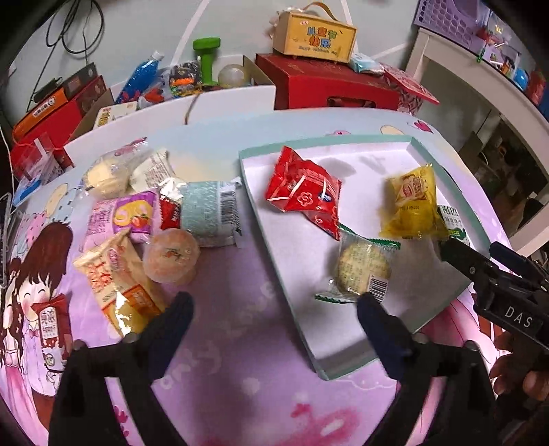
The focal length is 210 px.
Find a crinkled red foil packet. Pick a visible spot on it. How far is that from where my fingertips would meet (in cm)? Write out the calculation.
Where the fingertips would meet: pixel (273, 291), depth ≈ 13.1 cm
Crinkled red foil packet: pixel (304, 192), depth ≈ 17.6 cm
Forward = object depth - fingertip depth = 17.6 - 13.1 = 4.5 cm
Right of the fingertips ≈ 2.6 cm
Down from the fingertips ≈ -7.2 cm
Distance = √(forward² + right² + down²) = √(4.5² + 2.6² + (-7.2)²) = 8.9 cm
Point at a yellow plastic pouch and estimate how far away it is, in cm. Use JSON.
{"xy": [413, 202], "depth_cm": 17.5}
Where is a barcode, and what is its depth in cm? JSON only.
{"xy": [229, 209], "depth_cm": 18.1}
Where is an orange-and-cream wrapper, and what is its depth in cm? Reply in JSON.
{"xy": [117, 285], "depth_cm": 12.0}
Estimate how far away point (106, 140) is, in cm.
25.2
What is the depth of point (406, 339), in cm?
6.3
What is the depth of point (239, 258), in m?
0.185
